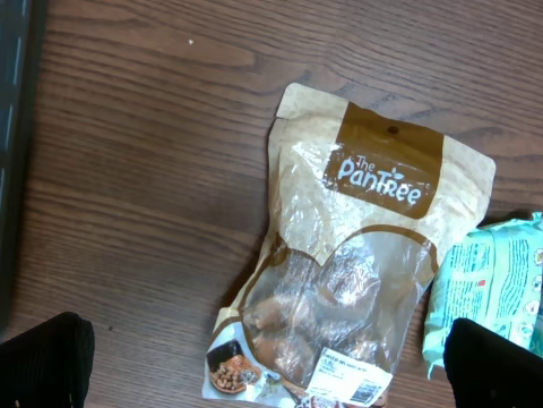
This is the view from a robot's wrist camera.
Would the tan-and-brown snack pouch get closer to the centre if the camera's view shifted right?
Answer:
yes
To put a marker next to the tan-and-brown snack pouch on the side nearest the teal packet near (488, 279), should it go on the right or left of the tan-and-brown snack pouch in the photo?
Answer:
right
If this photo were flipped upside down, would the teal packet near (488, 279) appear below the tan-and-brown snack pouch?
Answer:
no
